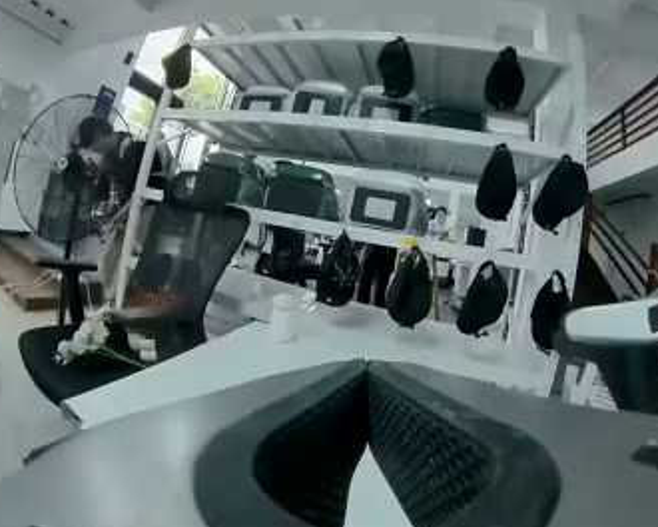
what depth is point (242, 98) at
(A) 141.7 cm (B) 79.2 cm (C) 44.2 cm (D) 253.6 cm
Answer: A
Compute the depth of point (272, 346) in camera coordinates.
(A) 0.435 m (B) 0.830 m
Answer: B
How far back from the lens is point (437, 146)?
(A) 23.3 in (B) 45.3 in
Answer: B
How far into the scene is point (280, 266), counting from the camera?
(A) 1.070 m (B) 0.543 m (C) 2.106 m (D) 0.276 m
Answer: C
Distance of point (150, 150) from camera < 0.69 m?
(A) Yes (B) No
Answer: B
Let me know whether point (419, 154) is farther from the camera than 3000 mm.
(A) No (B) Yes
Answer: A
